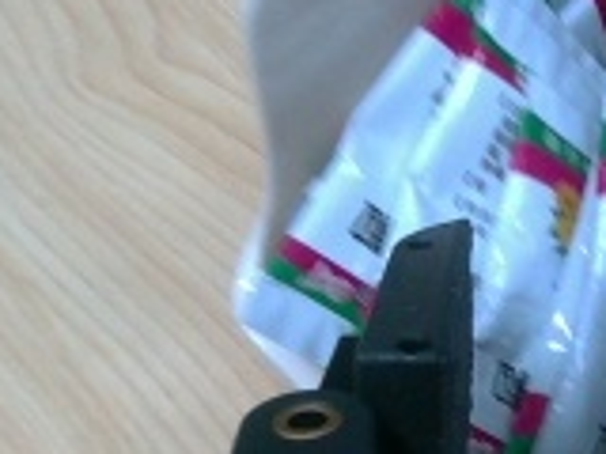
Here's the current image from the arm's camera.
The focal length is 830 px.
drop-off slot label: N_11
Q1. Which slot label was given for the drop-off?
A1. N_11

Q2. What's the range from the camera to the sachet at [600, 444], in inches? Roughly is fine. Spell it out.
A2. Four inches.

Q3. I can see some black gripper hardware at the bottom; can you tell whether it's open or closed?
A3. Can't tell from this view

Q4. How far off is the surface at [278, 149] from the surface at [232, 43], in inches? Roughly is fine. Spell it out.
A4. Six inches.

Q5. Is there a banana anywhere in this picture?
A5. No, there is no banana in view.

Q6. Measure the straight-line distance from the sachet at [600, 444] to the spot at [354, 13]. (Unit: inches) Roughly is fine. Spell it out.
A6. Three inches.

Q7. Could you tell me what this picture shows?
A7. A black gripper part reaches over a pale container filled with shiny white packets that have pink and green bands, resting on a light wood-grain surface.

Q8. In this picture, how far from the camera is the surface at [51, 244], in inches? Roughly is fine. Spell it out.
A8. Ten inches.

